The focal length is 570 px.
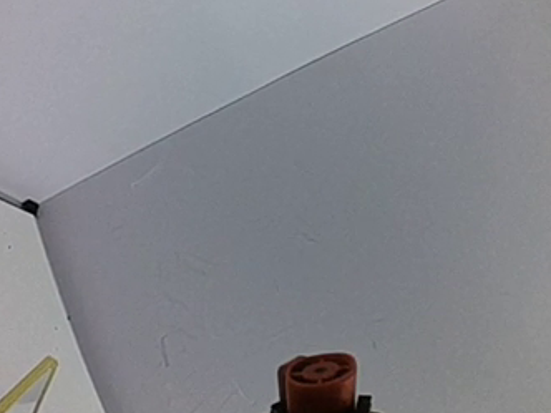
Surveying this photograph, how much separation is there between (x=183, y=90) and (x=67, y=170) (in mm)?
229

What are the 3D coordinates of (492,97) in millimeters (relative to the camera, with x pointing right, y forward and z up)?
(335, 817, 166)

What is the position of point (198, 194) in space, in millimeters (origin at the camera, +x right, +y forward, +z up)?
(-119, 869, 17)

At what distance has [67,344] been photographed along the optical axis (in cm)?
75.9

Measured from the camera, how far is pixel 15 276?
2.333 feet

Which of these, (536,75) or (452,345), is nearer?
(452,345)

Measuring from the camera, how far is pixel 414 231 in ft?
2.602

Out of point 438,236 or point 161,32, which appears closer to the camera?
point 161,32

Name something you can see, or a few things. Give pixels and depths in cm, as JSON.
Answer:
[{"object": "red cap", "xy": [317, 395], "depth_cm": 9.0}]

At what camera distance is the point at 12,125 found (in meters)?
0.687

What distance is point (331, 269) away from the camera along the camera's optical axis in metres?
0.803

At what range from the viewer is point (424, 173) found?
2.664 ft

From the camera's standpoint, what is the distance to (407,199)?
2.649 feet

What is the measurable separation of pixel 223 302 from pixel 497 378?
15.86 inches

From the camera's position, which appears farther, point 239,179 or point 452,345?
point 239,179

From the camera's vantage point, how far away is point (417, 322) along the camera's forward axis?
760 millimetres

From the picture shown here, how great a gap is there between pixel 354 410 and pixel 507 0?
0.929 meters

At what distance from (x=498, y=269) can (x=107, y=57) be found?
59.6cm
